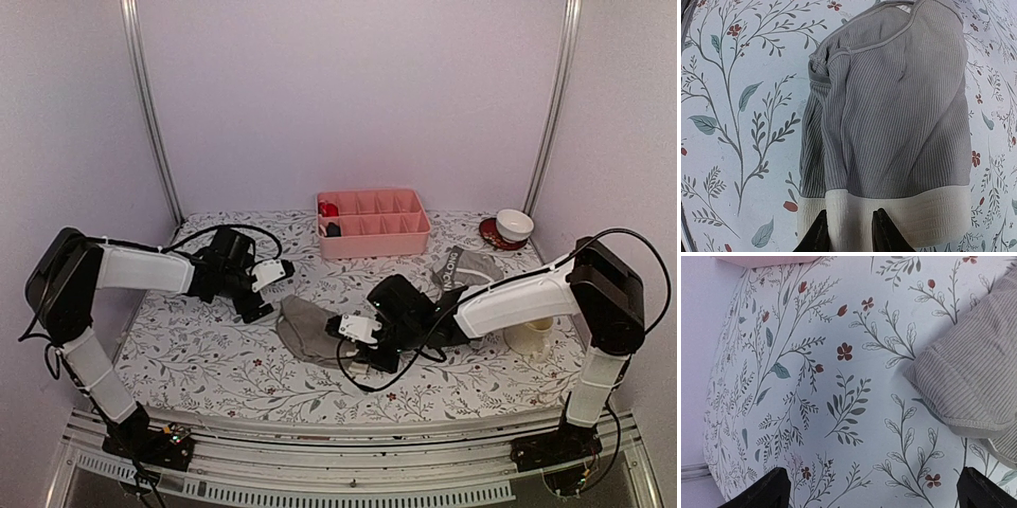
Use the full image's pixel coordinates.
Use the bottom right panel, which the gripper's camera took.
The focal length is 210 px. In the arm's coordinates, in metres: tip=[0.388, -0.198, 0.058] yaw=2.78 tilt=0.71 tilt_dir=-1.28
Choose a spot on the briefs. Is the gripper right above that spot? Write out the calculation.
Briefs: at (1002, 362)
Spot straight below the gripper: (908, 455)
Error right in the image ≈ 0.061 m
Error up in the image ≈ 0.057 m
Image right, in the arm's axes = (cos(yaw), sin(yaw)) = (cos(2.78), sin(2.78)) = (-0.935, 0.354)
Image up, in the arm's axes = (-sin(yaw), cos(yaw)) = (-0.354, -0.935)
Move = error right × image right + error up × image up = 0.061 × (-0.935, 0.354) + 0.057 × (-0.354, -0.935) = (-0.077, -0.032) m
New position = tip + move = (0.388, -0.198) + (-0.077, -0.032) = (0.311, -0.230) m
Length of the move = √((-0.077)² + (-0.032)²) = 0.083 m
Lined up (within 0.02 m)? 0.083 ≥ 0.02, so no
